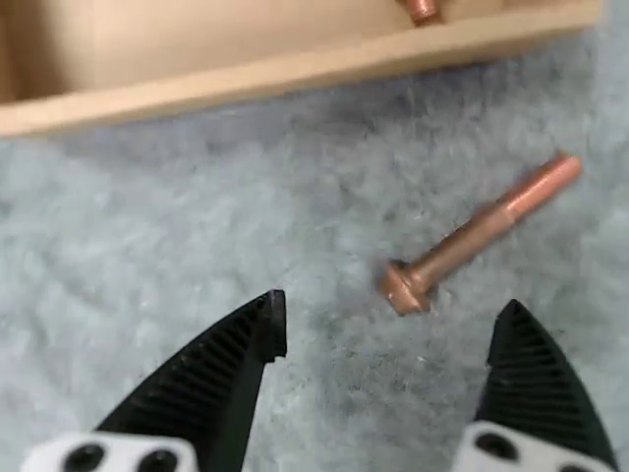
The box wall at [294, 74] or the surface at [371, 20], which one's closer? The box wall at [294, 74]
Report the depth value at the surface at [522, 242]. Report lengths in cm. 15 centimeters
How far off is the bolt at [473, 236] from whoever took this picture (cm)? 14 centimeters
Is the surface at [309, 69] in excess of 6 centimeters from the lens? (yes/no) Yes
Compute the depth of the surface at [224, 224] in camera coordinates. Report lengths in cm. 14 centimeters
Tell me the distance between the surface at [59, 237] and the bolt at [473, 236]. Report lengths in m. 0.13 meters
